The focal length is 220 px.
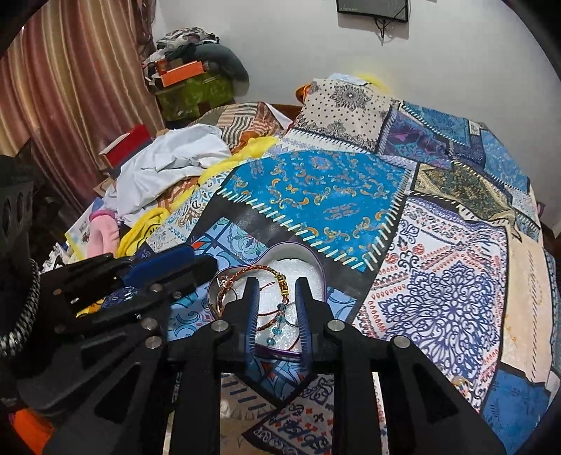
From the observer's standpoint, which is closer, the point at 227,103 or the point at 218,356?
the point at 218,356

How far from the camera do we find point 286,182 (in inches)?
10.54

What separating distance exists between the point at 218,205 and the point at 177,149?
567 mm

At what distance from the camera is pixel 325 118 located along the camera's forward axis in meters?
0.474

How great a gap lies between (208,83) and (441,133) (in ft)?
4.590

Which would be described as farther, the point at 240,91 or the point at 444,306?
the point at 240,91

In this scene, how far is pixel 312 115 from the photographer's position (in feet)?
1.617

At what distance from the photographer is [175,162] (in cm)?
60.3

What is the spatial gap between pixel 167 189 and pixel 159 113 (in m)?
1.229

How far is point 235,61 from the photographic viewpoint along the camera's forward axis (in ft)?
3.735

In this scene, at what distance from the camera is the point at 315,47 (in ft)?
3.162

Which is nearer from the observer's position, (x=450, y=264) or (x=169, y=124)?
(x=450, y=264)

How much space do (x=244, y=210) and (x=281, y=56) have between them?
1.432m

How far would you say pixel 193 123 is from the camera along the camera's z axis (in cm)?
96.0

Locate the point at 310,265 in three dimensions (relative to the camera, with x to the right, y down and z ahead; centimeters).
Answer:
(3.2, 3.0, 18.7)

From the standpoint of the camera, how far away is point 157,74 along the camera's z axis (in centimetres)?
105.8

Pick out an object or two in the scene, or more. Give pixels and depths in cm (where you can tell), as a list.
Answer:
- purple heart-shaped tin (298, 247): 19.3 cm
- red-and-gold braided bracelet (252, 270)
- quilt (438, 298): 14.4 cm
- blue bead earring (279, 315): 16.3 cm

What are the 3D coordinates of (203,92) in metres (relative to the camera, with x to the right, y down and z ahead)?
(-0.469, -0.940, 1.186)
